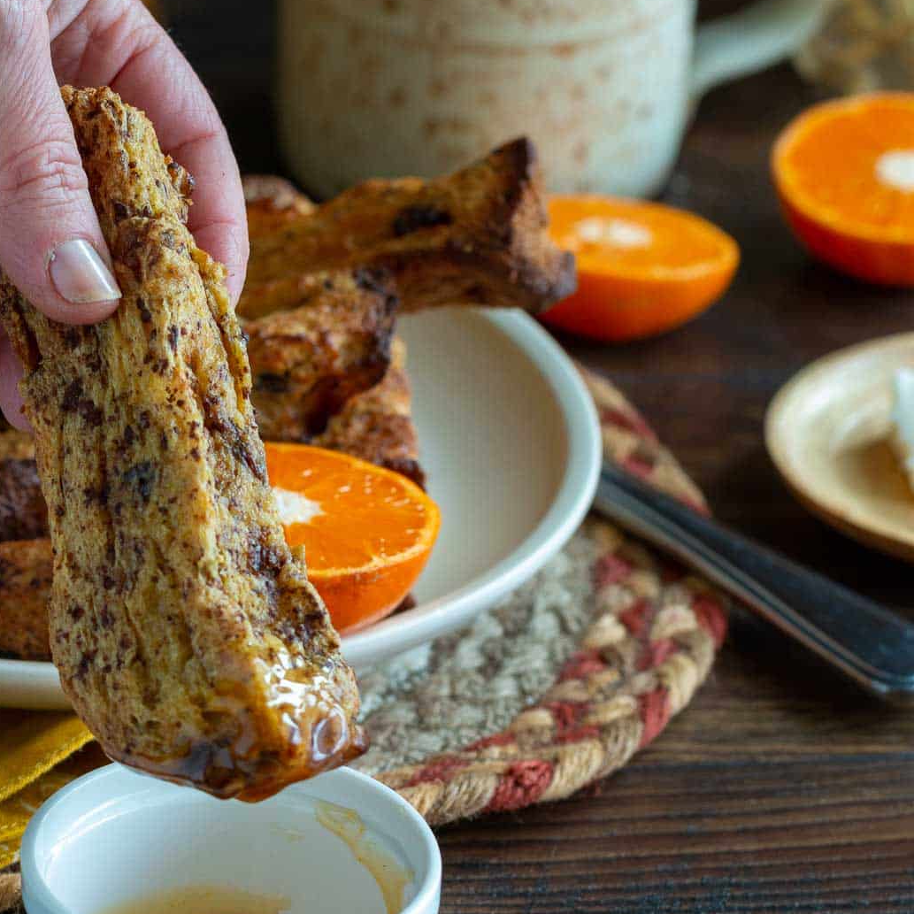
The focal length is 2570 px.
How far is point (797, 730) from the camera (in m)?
0.567
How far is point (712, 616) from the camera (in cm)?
58.8
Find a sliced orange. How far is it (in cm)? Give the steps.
Location: (637, 266)
Opposite edges: (576, 264), (736, 269)
Span in pixels = sqrt((736 - 576)^2 + (269 - 264)^2) = 160 px
Real span: about 4.5 cm
Depth = focal length * real span / span in pixels = 2570 * 4.5 / 160 = 72.3 cm
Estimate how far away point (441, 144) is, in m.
0.758
